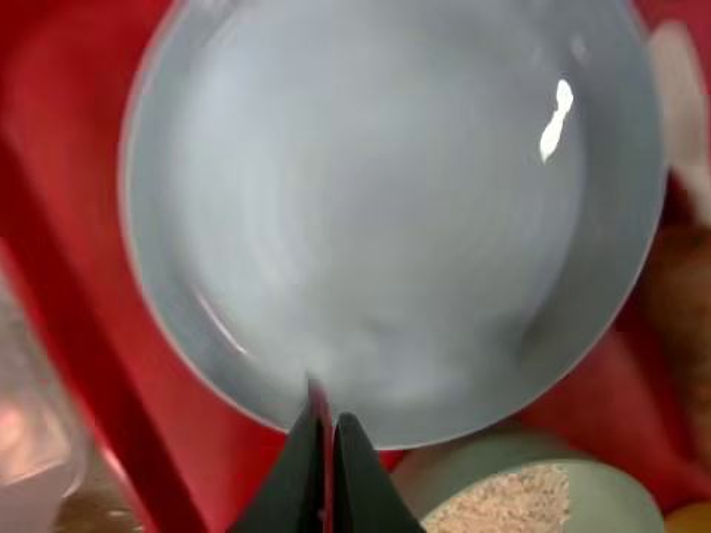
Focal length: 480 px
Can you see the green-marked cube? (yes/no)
no
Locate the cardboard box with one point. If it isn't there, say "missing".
missing
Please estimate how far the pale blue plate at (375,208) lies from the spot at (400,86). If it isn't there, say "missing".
about 4.2 cm
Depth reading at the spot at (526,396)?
about 19.0 cm
